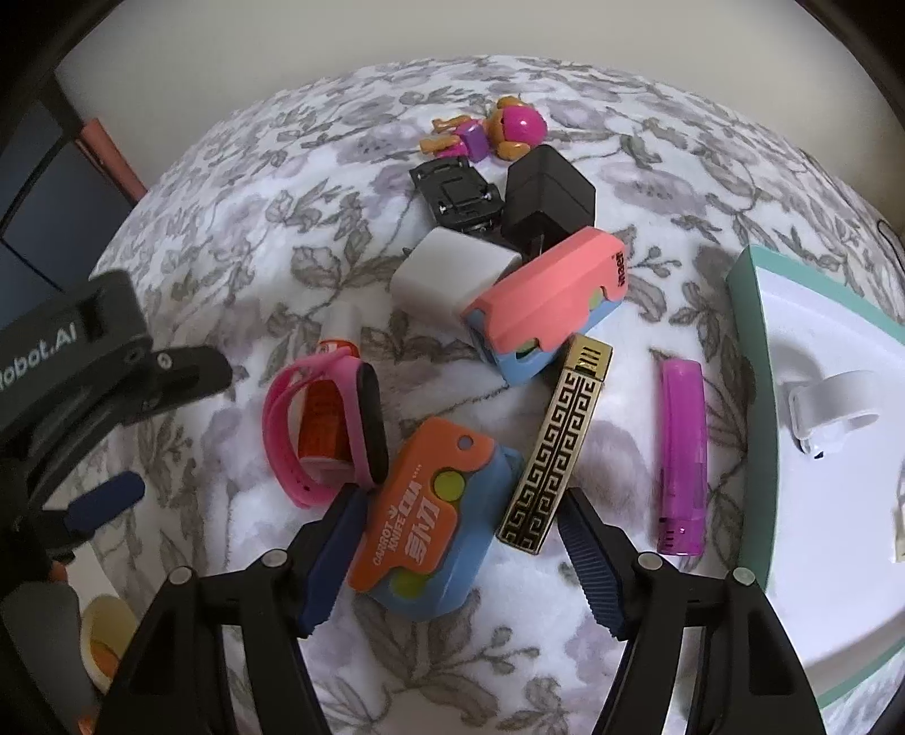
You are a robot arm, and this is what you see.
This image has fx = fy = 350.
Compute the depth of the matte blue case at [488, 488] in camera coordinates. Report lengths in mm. About 108 millimetres.
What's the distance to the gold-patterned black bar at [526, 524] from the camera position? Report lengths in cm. 10.4 centimetres or so.
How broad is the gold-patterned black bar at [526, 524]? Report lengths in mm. 14 millimetres or so.
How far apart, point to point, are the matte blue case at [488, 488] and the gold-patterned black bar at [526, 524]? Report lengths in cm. Close to 1.7 centimetres.
